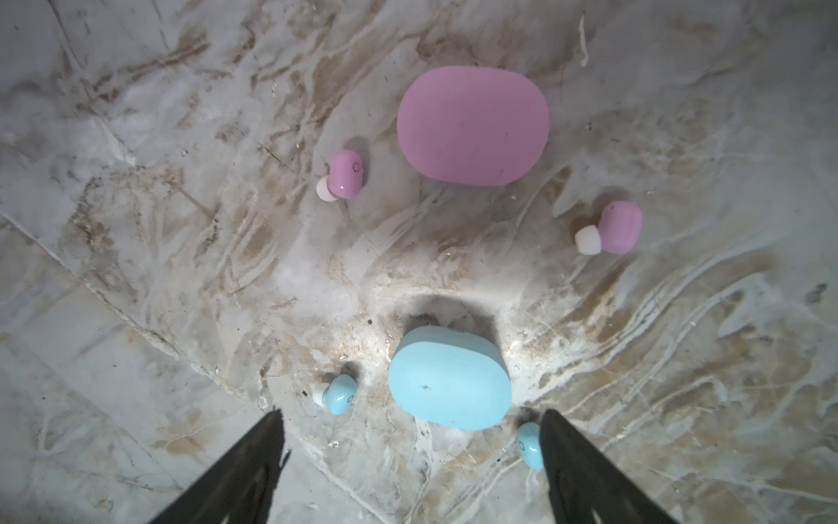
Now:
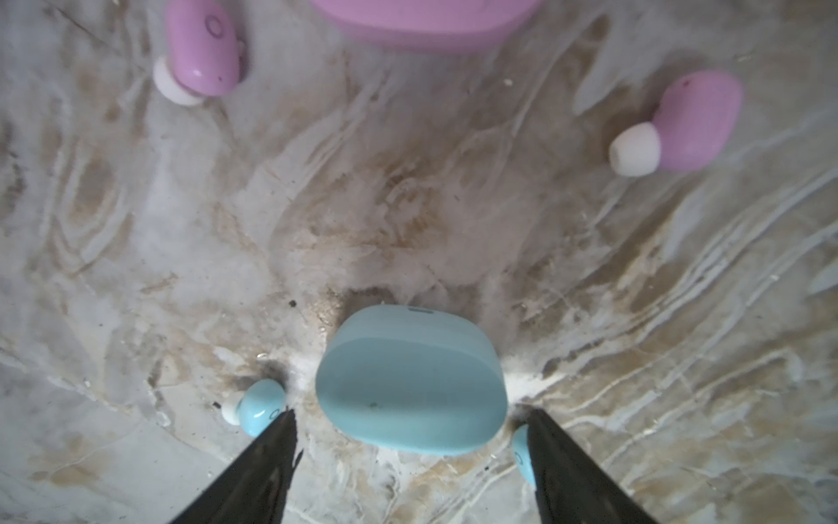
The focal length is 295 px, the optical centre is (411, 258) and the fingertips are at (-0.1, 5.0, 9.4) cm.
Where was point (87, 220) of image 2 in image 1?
[249, 260]
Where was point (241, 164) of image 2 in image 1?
[351, 233]
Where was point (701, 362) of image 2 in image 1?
[651, 382]
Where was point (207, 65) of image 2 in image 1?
[348, 184]
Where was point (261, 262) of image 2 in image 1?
[353, 293]
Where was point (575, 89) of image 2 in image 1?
[552, 203]
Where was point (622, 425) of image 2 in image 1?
[600, 429]
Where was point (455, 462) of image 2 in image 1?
[474, 453]
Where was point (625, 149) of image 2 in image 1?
[582, 239]
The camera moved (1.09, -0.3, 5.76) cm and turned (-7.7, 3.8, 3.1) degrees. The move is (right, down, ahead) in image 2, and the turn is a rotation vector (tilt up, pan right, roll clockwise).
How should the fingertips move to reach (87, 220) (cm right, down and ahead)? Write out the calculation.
Same point in image 1: (249, 260)
Lens distortion: small
Without the rotation = (249, 260) rotated by (7.7, -3.8, -3.1) degrees = (221, 229)
Parallax in x = 221 - 87 = 134 px
Pixels from centre = 221 - 411 = -190 px
Depth = (focal length * move right - pixels from centre * move ahead) / parallax = (295 * 1.09 - (-190) * 5.76) / 134 = (321.55 - (-1094.4)) / 134 = 1415.95 / 134 = 10.6 cm
Right of the camera = (x - centre x) * depth / focal length = (87 - 411) * 10.6 / 295 = -11.6 cm
Down from the camera = (y - centre y) * depth / focal length = (220 - 258) * 10.6 / 295 = -1.4 cm
Offset = (right, down, depth) - fingertips = (-11.6, -1.4, 10.6) - (-0.1, 5.0, 9.4) = (-11.5, -6.4, 1.2) cm
Between the fingers? no
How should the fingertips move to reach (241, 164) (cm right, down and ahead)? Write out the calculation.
Same point in image 1: (351, 233)
Lens distortion: small
Without the rotation = (351, 233) rotated by (7.7, -3.8, -3.1) degrees = (326, 196)
Parallax in x = 326 - 241 = 85 px
Pixels from centre = 326 - 411 = -85 px
Depth = (focal length * move right - pixels from centre * move ahead) / parallax = (295 * 1.09 - (-85) * 5.76) / 85 = (321.55 - (-489.6)) / 85 = 811.15 / 85 = 9.5 cm
Right of the camera ≈ -5.5 cm
Down from the camera ≈ -2.8 cm
Offset = (right, down, depth) - fingertips = (-5.5, -2.8, 9.5) - (-0.1, 5.0, 9.4) = (-5.4, -7.8, 0.1) cm
Between the fingers? no
